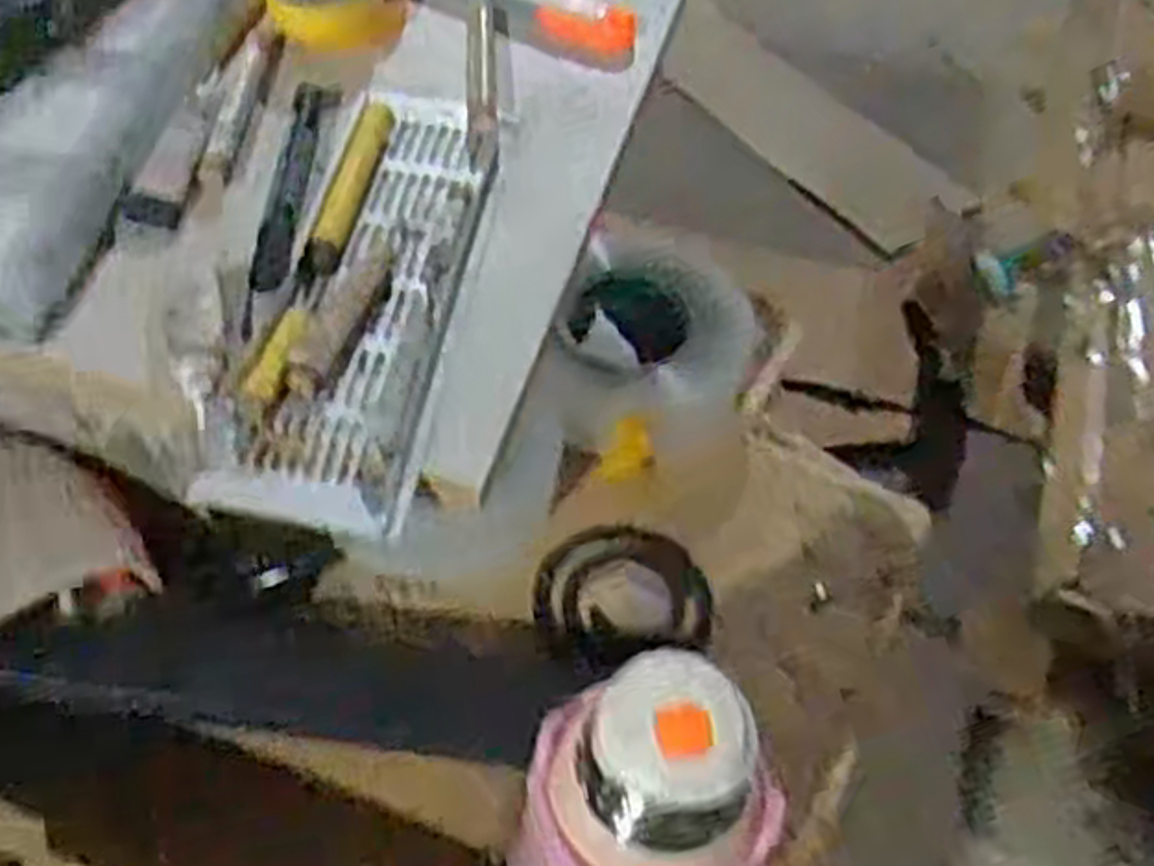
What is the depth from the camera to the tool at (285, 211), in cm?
57.8
